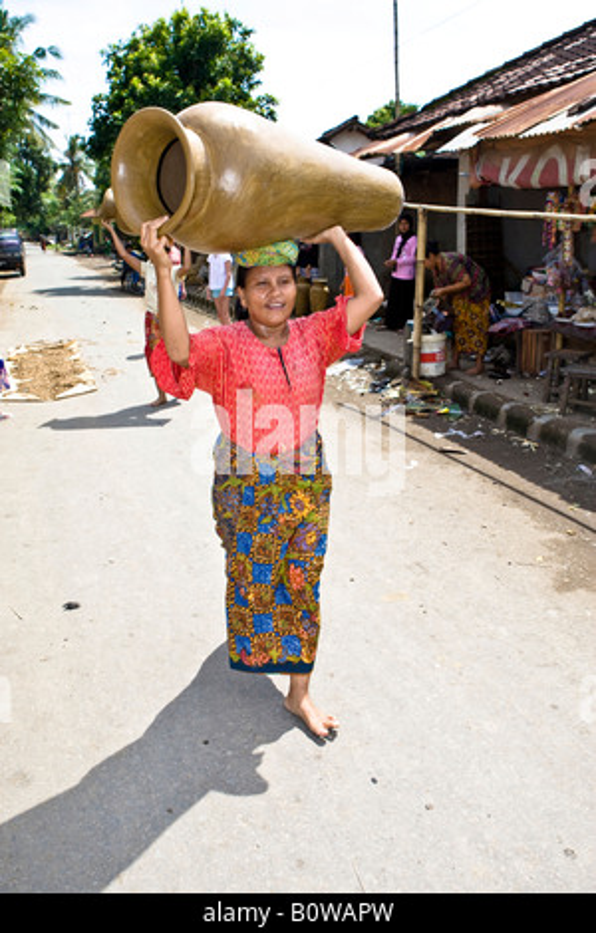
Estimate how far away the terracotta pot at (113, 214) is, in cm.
270.3
